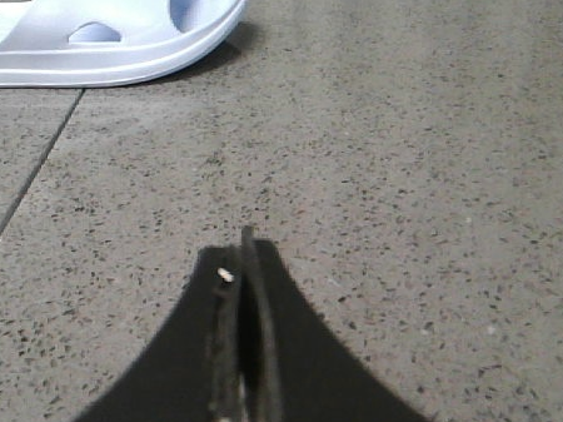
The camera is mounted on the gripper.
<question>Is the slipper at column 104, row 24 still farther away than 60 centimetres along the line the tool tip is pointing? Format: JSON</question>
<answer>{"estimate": false}</answer>
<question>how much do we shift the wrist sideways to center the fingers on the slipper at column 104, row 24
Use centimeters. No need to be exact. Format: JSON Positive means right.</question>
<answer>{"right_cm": -8}</answer>
